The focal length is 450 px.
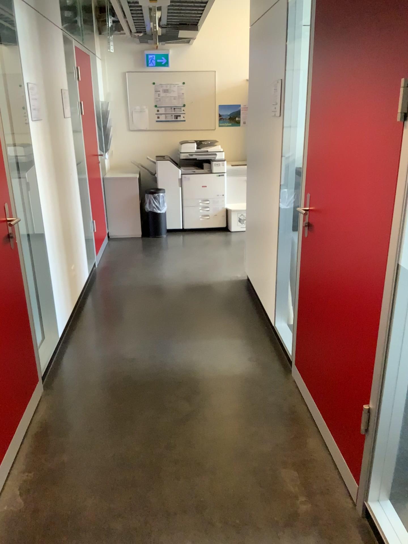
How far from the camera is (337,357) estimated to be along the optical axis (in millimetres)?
2006

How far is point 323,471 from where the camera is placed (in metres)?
2.02

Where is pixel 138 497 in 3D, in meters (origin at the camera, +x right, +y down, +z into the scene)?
(-0.27, 0.98, 1.92)

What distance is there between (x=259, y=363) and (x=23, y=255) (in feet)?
5.14

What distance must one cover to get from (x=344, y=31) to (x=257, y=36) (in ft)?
4.56

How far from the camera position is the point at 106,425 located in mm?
2354

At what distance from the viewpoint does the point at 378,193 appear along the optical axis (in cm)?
155

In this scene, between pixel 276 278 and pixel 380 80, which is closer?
pixel 380 80

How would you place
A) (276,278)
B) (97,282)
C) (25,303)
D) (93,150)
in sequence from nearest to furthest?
1. (25,303)
2. (276,278)
3. (97,282)
4. (93,150)

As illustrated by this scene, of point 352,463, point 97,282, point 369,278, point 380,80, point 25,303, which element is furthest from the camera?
point 97,282

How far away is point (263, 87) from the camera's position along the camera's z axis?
3.00m

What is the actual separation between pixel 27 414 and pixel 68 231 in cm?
153

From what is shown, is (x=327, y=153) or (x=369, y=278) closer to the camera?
(x=369, y=278)

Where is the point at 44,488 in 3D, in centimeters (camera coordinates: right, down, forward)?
(-69, 97, 197)

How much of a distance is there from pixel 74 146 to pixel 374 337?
3.26m

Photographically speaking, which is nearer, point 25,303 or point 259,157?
point 25,303

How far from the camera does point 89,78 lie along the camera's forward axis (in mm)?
4516

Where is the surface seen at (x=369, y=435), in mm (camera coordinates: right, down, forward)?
(617, 628, 1681)

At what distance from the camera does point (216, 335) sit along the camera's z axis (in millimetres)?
3264

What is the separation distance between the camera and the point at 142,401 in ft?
8.34

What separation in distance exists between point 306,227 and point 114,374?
57.3 inches

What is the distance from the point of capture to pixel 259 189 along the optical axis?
131 inches

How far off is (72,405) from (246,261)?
7.18 feet
